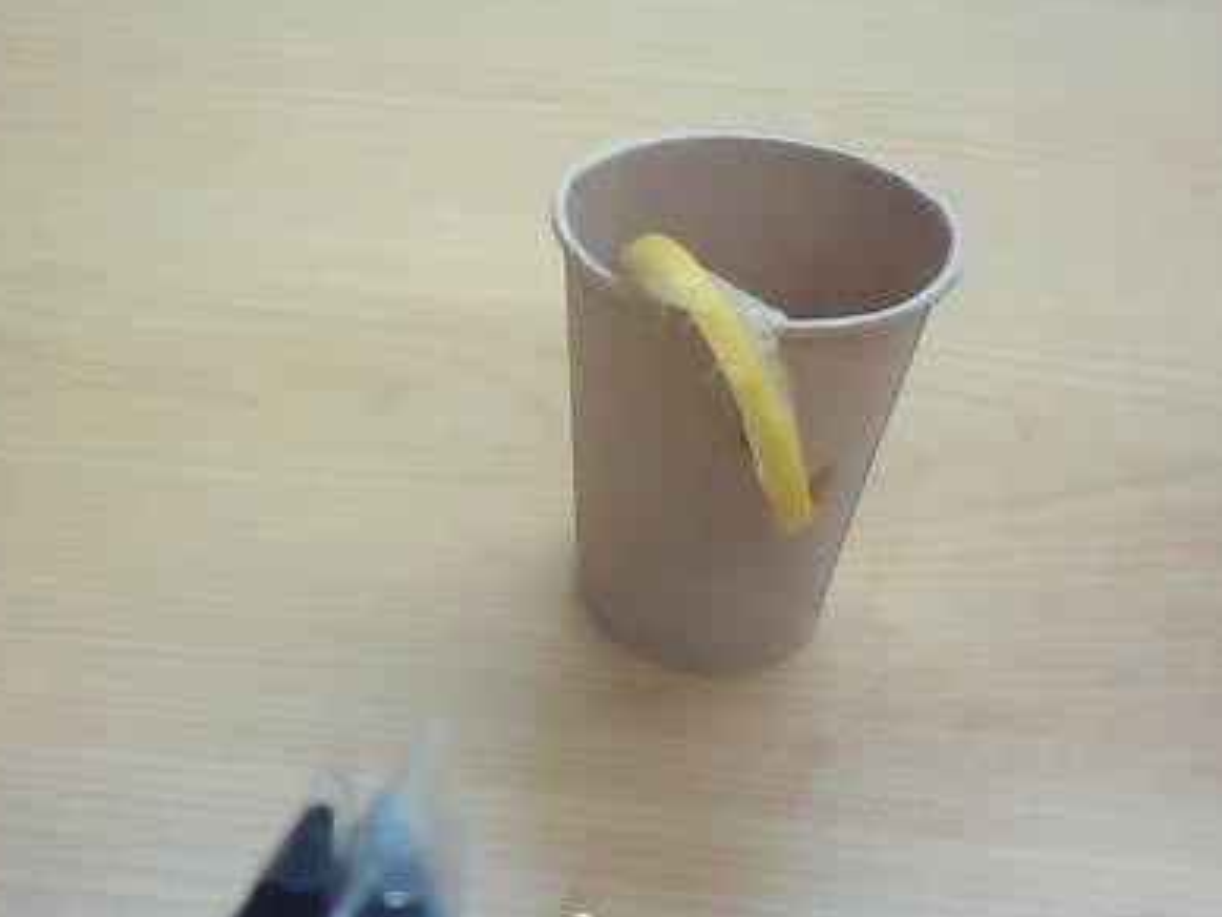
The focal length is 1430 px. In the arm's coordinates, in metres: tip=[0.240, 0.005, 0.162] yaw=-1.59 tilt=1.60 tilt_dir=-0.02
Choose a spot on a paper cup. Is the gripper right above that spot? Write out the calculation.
Paper cup: pixel (694, 581)
Spot straight below the gripper: below the image
Error right in the image ≈ 0.049 m
Error up in the image ≈ 0.156 m
Image right, in the arm's axes = (cos(yaw), sin(yaw)) = (cos(-1.59), sin(-1.59)) = (-0.019, -1.000)
Image up, in the arm's axes = (-sin(yaw), cos(yaw)) = (1.000, -0.019)
Move = error right × image right + error up × image up = 0.049 × (-0.019, -1.000) + 0.156 × (1.000, -0.019) = (0.155, -0.052) m
Target = tip + move = (0.240, 0.005) + (0.155, -0.052) = (0.395, -0.047) m
Distance to move = √(0.155² + (-0.052)²) = 0.163 m
Lined up (within 0.02 m)? 0.163 ≥ 0.02, so no
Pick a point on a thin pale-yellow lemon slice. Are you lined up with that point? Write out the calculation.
Thin pale-yellow lemon slice: pixel (729, 319)
Spot straight below the gripper: below the image
Error right in the image ≈ 0.046 m
Error up in the image ≈ 0.127 m
Image right, in the arm's axes = (cos(yaw), sin(yaw)) = (cos(-1.59), sin(-1.59)) = (-0.019, -1.000)
Image up, in the arm's axes = (-sin(yaw), cos(yaw)) = (1.000, -0.019)
Move = error right × image right + error up × image up = 0.046 × (-0.019, -1.000) + 0.127 × (1.000, -0.019) = (0.126, -0.048) m
Target = tip + move = (0.240, 0.005) + (0.126, -0.048) = (0.366, -0.043) m
Distance to move = √(0.126² + (-0.048)²) = 0.135 m
Lined up (within 0.02 m)? 0.135 ≥ 0.02, so no
